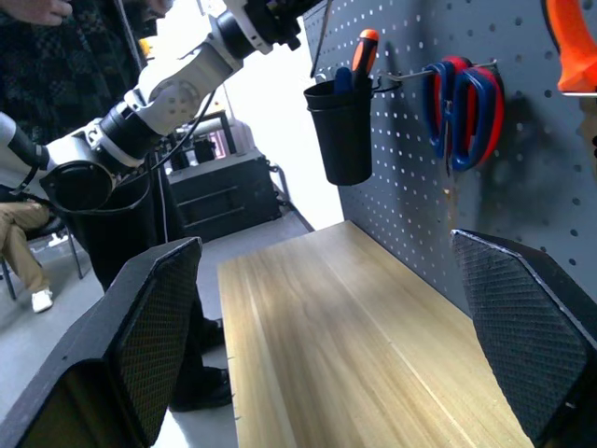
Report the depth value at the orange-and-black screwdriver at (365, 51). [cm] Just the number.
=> 39.4
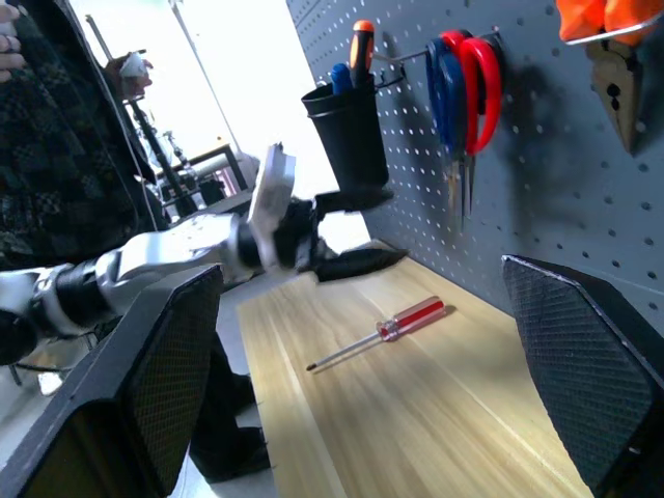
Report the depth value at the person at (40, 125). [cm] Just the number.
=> 76.5
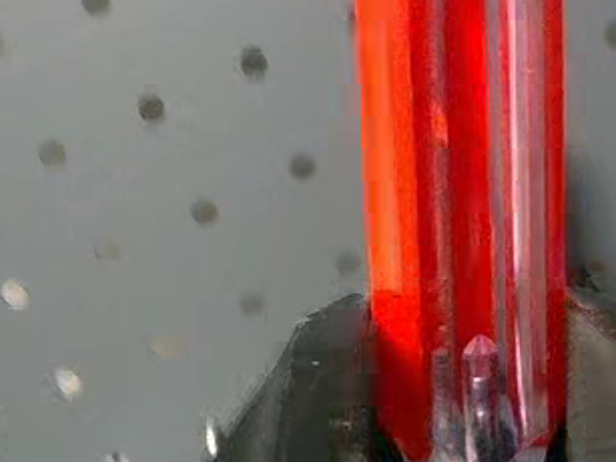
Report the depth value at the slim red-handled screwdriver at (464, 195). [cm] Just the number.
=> 8.1
